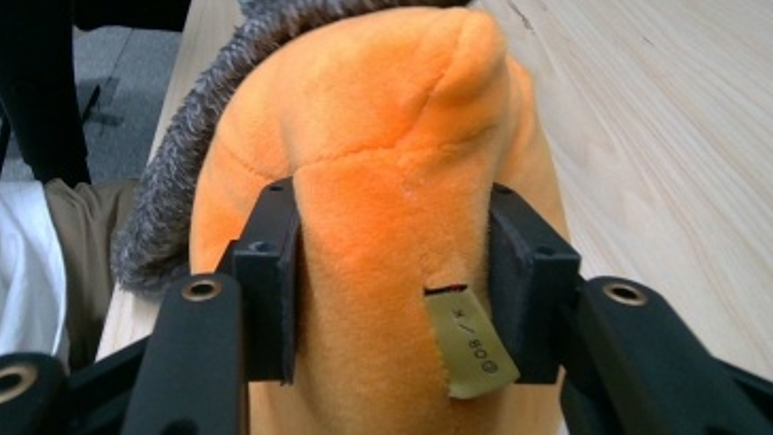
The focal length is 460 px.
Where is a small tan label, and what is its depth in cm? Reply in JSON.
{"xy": [478, 361], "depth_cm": 7.3}
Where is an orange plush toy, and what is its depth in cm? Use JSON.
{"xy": [385, 111], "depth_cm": 8.2}
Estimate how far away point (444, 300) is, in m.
0.077
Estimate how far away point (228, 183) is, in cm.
10.1
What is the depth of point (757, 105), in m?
0.287
